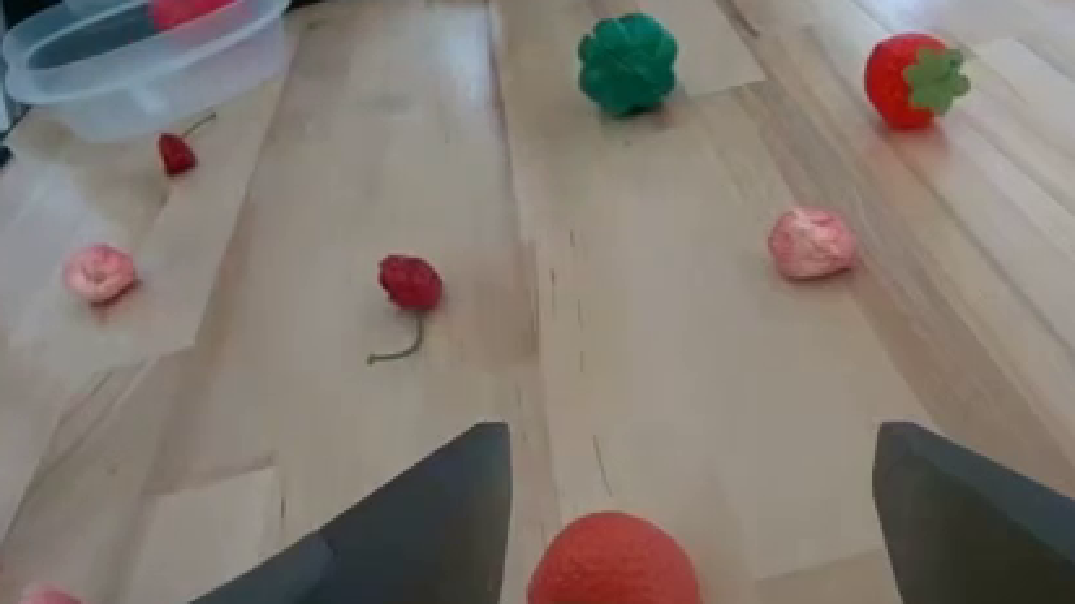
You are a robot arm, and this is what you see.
Give the horizontal direction the red toy strawberry at (912, 68) has to move in to be centred in the image.
1) right
2) left
2
If the gripper fingers can only open to 6 cm, is the red toy strawberry at (912, 68) narrow enough to fit between them?
1) No
2) Yes
2
